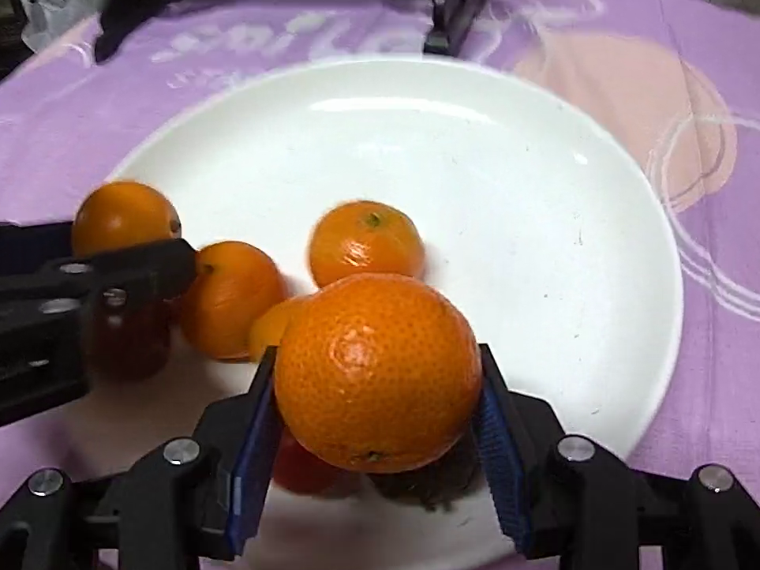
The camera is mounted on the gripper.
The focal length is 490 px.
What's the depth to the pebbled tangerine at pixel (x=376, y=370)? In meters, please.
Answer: 0.08 m
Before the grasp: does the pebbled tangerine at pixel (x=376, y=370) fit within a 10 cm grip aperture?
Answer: Yes
